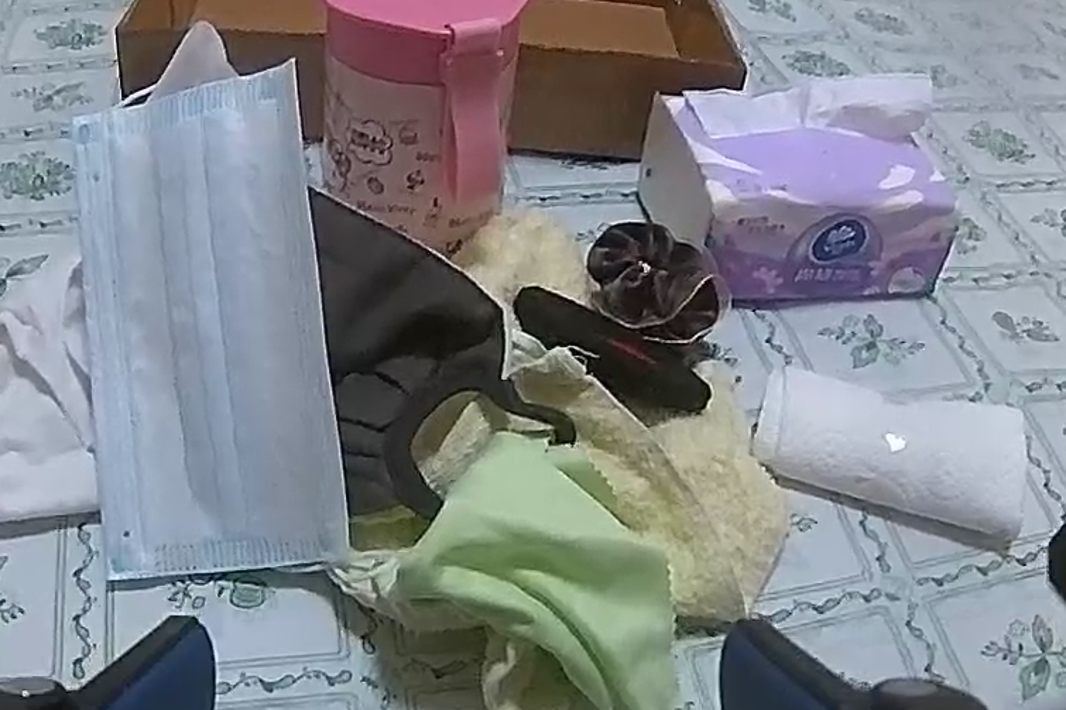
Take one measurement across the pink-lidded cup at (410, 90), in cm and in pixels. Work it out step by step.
Actual span ~ 8.1 cm
Edges: (324, 77), (512, 107)
Apparent span = sqrt((512 - 324)**2 + (107 - 77)**2) = 190 px
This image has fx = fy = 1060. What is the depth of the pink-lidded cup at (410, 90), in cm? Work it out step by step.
Distance = focal length * actual span / apparent span = 1060 * 8.1 / 190 = 45.2 cm
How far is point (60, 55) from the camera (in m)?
0.62
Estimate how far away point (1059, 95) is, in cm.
69.4
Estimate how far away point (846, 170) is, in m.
0.46
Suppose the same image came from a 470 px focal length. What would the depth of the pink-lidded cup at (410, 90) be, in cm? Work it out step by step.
Distance = focal length * actual span / apparent span = 470 * 8.1 / 190 = 20.0 cm
